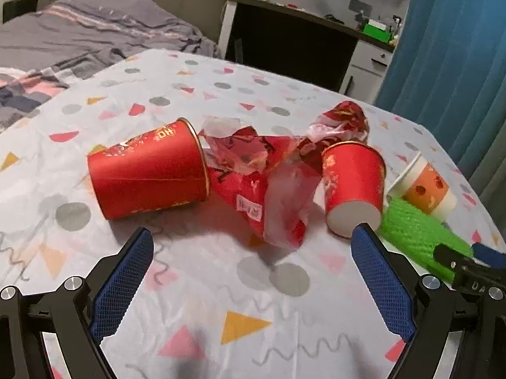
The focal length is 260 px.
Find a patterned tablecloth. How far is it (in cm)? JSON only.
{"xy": [212, 299], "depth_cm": 15.8}
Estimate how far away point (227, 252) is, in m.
0.193
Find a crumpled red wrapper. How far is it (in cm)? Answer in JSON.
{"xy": [256, 182], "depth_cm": 18.6}
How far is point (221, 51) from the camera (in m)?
1.344
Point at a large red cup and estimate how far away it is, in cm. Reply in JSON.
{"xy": [148, 178], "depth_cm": 17.2}
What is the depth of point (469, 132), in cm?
56.1
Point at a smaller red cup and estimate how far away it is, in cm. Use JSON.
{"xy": [353, 189], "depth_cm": 21.6}
